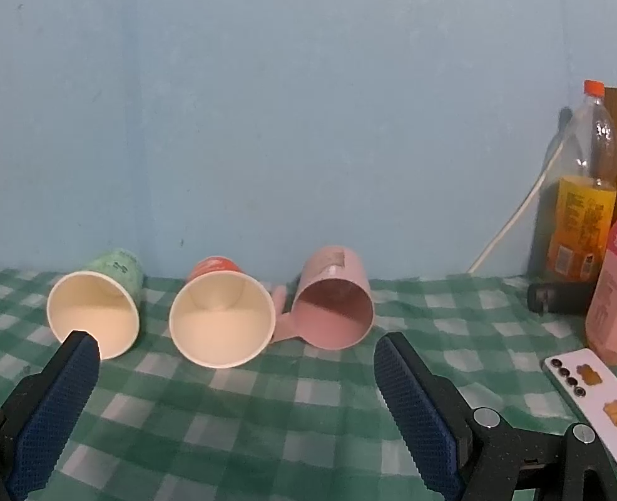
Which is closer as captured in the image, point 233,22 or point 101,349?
point 101,349

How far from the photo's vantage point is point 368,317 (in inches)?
13.55

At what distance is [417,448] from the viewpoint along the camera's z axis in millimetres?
83

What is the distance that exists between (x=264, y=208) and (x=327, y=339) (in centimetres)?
17.6

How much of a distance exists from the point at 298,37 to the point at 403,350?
1.235ft

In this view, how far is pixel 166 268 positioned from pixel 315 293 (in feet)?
0.667

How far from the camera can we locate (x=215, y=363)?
311mm

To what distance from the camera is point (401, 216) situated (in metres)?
0.457

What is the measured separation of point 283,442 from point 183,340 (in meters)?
0.122

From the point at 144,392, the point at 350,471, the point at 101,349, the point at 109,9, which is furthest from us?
the point at 109,9

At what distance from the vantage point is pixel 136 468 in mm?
204

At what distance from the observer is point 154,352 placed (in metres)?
0.324

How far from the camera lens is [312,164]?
0.431m

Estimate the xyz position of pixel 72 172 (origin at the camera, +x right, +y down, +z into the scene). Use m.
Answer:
(-0.297, -0.100, 0.419)

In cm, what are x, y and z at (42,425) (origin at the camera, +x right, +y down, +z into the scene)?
(-5.5, 3.9, 6.2)

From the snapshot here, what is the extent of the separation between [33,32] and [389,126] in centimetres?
46.6

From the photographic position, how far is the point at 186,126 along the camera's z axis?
0.409 meters

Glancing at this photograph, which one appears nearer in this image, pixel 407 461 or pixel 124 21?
pixel 407 461

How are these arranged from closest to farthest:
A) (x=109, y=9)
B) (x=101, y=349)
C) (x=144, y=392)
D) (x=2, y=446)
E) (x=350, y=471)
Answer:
1. (x=2, y=446)
2. (x=350, y=471)
3. (x=144, y=392)
4. (x=101, y=349)
5. (x=109, y=9)

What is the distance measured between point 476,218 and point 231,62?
0.349m

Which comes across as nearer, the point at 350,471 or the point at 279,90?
the point at 350,471

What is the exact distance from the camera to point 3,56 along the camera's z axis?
350 millimetres

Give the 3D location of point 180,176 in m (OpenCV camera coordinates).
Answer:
(-0.148, -0.088, 0.429)
